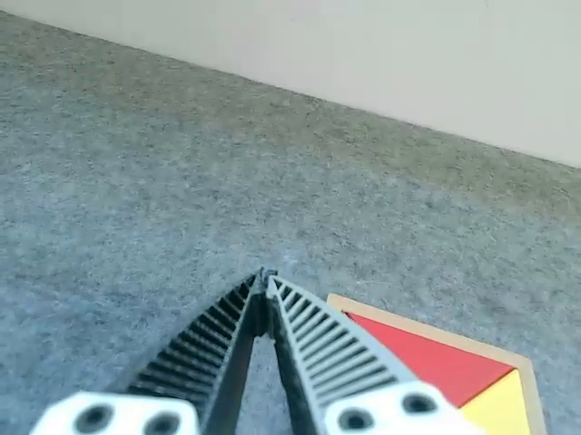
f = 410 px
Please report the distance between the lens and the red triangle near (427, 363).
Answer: roughly 21.4cm
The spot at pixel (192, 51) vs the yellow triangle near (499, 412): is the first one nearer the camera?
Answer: no
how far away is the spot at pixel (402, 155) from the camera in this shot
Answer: roughly 38.3cm
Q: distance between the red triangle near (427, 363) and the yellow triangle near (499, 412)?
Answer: roughly 4.0cm
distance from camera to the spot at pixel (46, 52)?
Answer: roughly 38.6cm
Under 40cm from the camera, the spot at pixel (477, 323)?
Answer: yes
